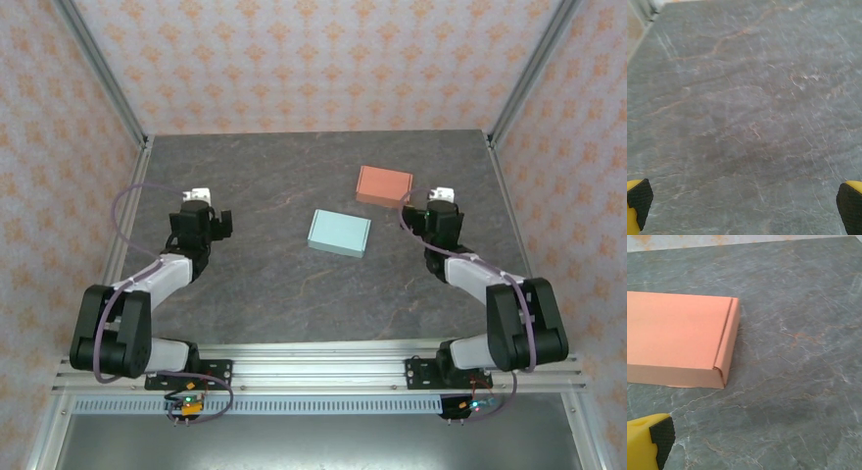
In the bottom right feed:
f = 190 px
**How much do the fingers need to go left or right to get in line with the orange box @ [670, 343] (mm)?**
99 left

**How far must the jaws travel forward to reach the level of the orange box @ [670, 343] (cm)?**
10.9

